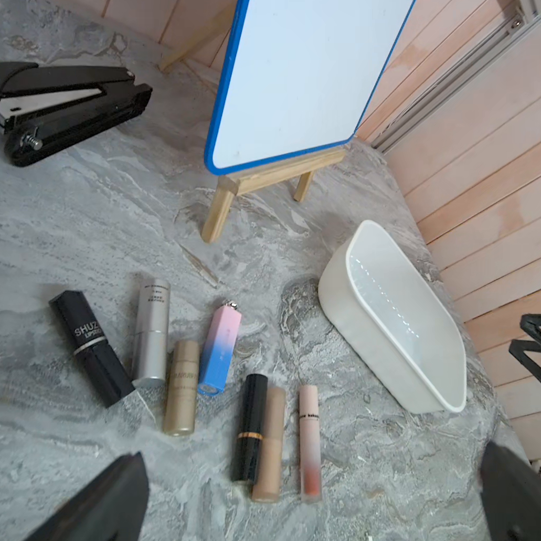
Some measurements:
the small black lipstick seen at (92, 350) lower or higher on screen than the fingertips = Higher
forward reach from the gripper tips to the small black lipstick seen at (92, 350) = 5 in
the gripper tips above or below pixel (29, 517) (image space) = Above
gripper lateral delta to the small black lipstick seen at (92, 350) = Left by 6 in
